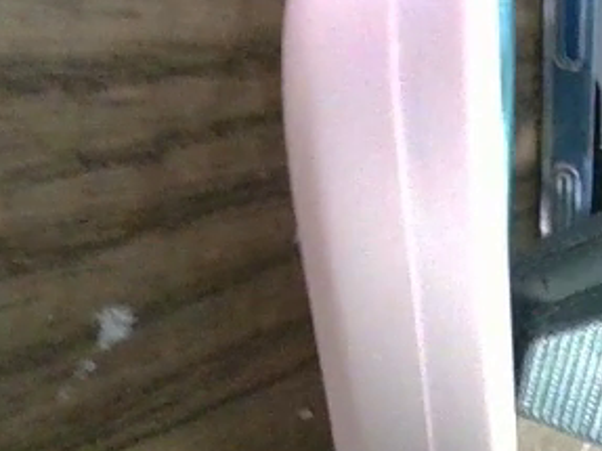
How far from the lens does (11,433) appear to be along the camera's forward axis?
9.3cm

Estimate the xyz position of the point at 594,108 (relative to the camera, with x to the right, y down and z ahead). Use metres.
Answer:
(0.060, -0.024, 0.161)

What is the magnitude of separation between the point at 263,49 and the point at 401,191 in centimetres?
5.4

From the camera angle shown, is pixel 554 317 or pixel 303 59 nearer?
pixel 303 59

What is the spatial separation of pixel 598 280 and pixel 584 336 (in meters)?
0.02

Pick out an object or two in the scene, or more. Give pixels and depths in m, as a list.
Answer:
- pink rubbery phone case (395, 206): 0.059 m

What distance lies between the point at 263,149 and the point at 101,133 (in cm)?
2.4

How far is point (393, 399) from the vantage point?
64 millimetres

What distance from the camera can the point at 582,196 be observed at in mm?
168

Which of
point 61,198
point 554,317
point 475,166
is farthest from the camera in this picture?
point 554,317

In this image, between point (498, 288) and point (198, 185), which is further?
point (198, 185)

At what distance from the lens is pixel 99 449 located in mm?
103

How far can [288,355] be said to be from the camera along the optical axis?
0.12 m

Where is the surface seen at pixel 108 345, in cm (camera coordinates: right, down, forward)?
(-2.2, 1.4, 10.0)

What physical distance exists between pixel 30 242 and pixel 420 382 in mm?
47

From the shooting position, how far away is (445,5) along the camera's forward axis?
5.5cm

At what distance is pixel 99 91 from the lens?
91 millimetres

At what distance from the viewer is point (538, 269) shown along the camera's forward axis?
0.13 metres
